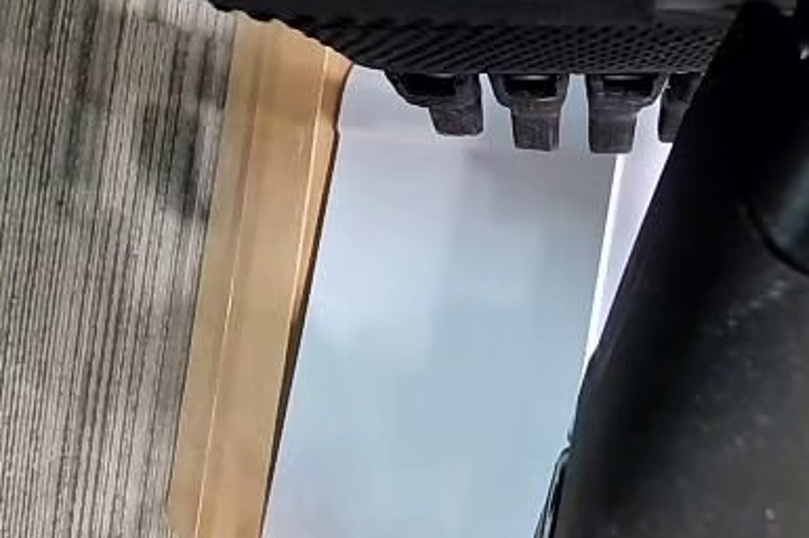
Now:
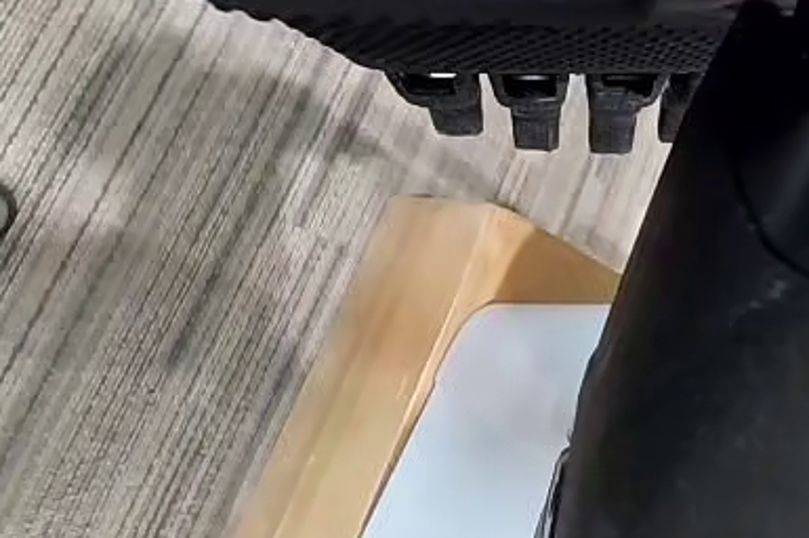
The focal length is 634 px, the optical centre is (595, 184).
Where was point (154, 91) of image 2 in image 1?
out of view
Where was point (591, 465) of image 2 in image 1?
on the gripper
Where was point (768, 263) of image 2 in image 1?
on the gripper
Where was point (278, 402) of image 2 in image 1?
[189, 188]
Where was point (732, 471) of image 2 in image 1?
on the gripper
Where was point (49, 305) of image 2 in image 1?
out of view
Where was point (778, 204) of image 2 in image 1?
on the gripper
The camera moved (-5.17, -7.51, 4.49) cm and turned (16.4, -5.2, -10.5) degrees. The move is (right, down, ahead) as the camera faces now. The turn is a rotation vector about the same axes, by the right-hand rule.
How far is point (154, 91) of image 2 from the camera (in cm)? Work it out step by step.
Match in image 1: out of view, so can't triangulate
Depth ≈ 45.6 cm
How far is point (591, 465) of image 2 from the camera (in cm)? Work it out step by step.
Match in image 1: it moves with the camera, so can't triangulate
Depth ≈ 7.9 cm
